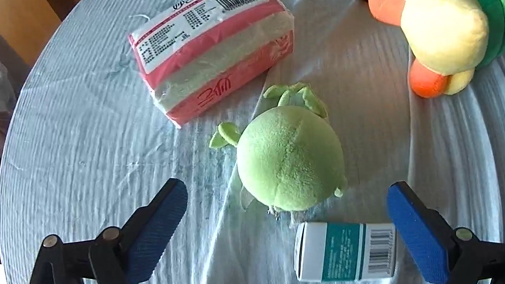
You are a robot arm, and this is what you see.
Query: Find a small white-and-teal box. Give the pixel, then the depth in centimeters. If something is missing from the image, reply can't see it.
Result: (345, 251), 12cm
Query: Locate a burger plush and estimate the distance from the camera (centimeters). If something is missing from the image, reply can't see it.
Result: can't see it
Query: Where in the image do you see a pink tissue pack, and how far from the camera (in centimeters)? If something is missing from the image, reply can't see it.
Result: (213, 51), 16cm
